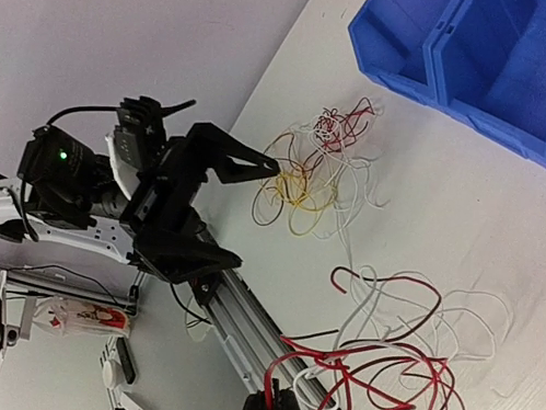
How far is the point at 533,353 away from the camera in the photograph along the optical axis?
275 mm

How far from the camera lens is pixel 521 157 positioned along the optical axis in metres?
0.343

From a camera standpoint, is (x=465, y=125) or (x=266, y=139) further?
(x=266, y=139)

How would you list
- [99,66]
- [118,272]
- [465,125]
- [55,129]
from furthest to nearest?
[118,272], [99,66], [465,125], [55,129]

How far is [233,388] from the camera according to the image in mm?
547

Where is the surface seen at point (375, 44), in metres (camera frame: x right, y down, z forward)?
(0.141, -0.221, 0.474)

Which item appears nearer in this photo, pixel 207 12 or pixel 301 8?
pixel 207 12

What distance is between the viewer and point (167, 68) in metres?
0.721

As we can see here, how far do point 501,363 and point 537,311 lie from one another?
0.061m

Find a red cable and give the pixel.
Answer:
(304, 354)

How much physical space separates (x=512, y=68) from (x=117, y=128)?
1.414ft

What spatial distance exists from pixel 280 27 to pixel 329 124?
0.350 metres

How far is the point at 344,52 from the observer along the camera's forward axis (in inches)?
24.55

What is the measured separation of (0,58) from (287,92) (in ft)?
1.862

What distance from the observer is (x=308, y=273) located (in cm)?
52.7

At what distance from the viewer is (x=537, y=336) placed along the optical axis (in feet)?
0.911

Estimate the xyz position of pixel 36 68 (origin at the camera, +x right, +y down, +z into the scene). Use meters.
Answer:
(-0.448, -0.262, 0.588)

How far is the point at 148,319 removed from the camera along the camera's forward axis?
832 millimetres
